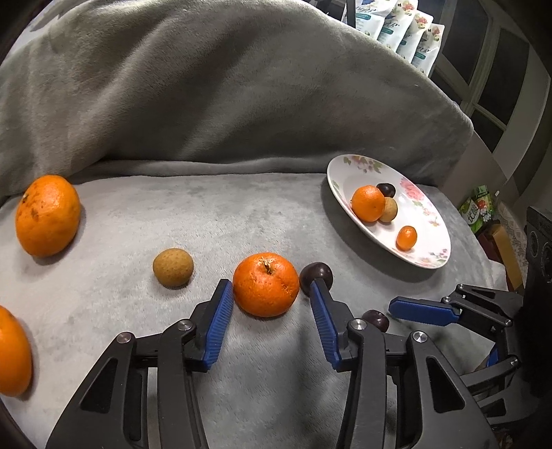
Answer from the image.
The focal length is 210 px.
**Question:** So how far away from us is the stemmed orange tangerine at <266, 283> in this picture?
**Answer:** Around 11.4 centimetres.

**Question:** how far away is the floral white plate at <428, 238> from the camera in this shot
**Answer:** Around 20.9 centimetres.

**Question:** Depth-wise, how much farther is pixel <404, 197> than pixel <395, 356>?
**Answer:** Around 19.5 centimetres.

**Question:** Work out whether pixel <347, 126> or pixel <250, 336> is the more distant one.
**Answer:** Pixel <347, 126>.

